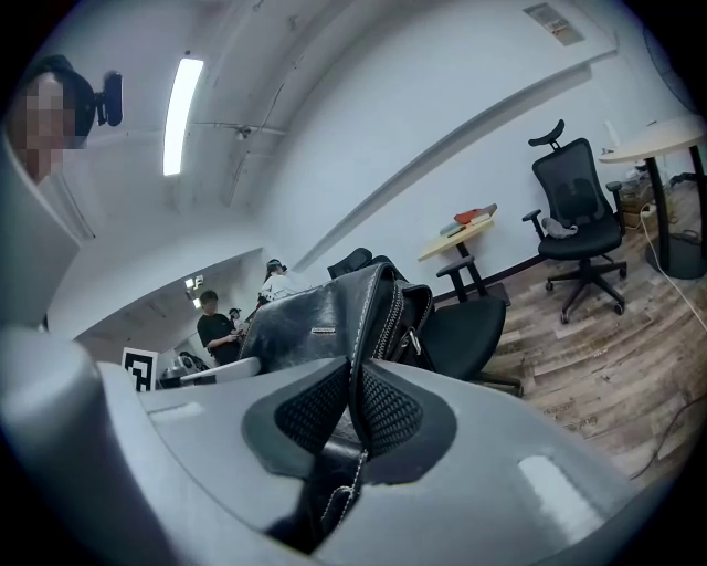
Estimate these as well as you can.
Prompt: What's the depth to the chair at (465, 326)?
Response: Depth: 2 ft.

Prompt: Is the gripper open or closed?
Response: The gripper is mostly closed, with its jaws pinching an item between them.

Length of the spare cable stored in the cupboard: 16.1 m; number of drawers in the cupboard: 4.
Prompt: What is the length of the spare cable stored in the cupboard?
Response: The spare cable stored in the cupboard is 16.1 m long.

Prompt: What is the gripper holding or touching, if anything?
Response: A black leather-like bag

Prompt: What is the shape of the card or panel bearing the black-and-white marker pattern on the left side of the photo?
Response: It is roughly rectangular in shape.

